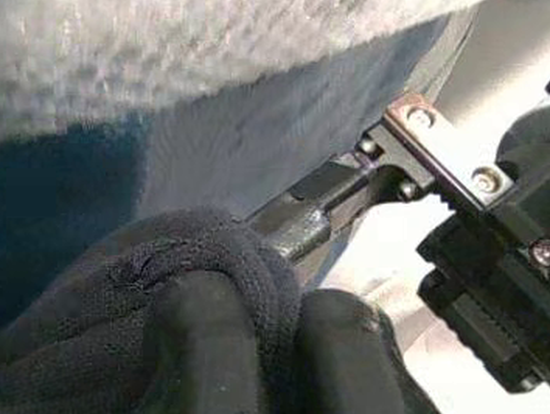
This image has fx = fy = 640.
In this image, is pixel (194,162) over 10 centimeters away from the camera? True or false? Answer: True.
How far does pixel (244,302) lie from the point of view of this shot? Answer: About 8.0 centimeters.
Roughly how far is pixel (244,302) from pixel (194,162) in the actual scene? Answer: About 16.6 centimeters.
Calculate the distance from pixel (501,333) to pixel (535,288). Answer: About 1.4 centimeters.
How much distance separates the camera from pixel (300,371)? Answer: About 7.3 centimeters.
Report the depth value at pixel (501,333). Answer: About 14.2 centimeters.
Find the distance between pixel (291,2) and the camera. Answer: About 15.8 centimeters.
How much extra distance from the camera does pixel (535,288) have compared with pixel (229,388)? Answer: About 7.5 centimeters.
